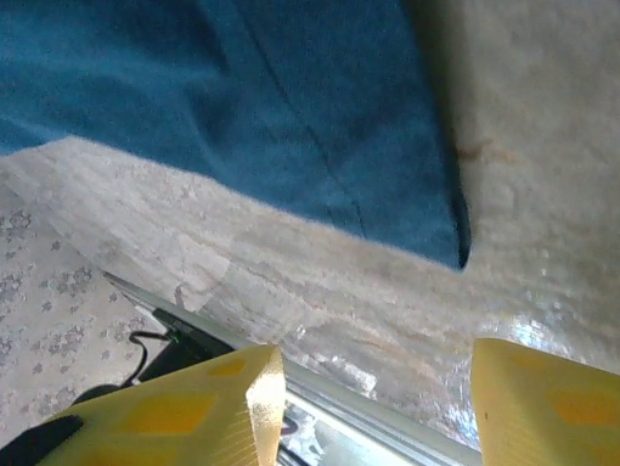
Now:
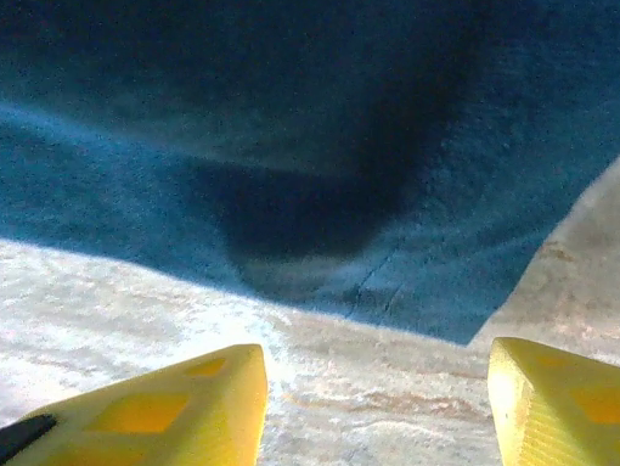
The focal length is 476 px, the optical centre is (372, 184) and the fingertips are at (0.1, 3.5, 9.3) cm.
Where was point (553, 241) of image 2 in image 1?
[488, 139]
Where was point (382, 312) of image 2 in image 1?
[360, 227]
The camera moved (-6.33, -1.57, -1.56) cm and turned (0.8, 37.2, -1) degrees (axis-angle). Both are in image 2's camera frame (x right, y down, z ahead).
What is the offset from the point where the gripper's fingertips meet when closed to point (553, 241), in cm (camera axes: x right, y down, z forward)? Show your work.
In image 1: (488, 139)
Lens distortion: small
Without the rotation = (488, 139) rotated by (-0.8, -37.2, 1) degrees = (166, 143)
Disparity in x = 166 - 553 = -387 px
Pixels from centre = 166 - 372 = -206 px
Depth = (focal length · move right - pixels from centre · move ahead) / disparity = (476 · (-6.33) - (-206) · (-1.56)) / (-387) = (-3013.08 - 321.36) / (-387) = -3334.44 / (-387) = 8.6 cm
Right of the camera = (x - centre x) · depth / focal length = (553 - 372) · 8.6 / 476 = 3.3 cm
Down from the camera = (y - centre y) · depth / focal length = (241 - 184) · 8.6 / 476 = 1.0 cm
From the fingertips = (right, down, depth) - fingertips = (3.3, 1.0, 8.6) - (0.1, 3.5, 9.3) = (3.2, -2.5, -0.7) cm
Between the fingers? no
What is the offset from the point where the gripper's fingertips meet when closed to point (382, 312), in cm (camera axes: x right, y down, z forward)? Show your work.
In image 1: (360, 227)
Lens distortion: small
Without the rotation = (360, 227) rotated by (-0.8, -37.2, 1) degrees = (-10, 243)
Disparity in x = -10 - 382 = -392 px
Pixels from centre = -10 - 372 = -382 px
Depth = (focal length · move right - pixels from centre · move ahead) / disparity = (476 · (-6.33) - (-382) · (-1.56)) / (-392) = (-3013.08 - 595.92) / (-392) = -3609 / (-392) = 9.2 cm
Right of the camera = (x - centre x) · depth / focal length = (382 - 372) · 9.2 / 476 = 0.2 cm
Down from the camera = (y - centre y) · depth / focal length = (312 - 184) · 9.2 / 476 = 2.5 cm
From the fingertips = (right, down, depth) - fingertips = (0.2, 2.5, 9.2) - (0.1, 3.5, 9.3) = (0.1, -1.0, -0.1) cm
Between the fingers? maybe
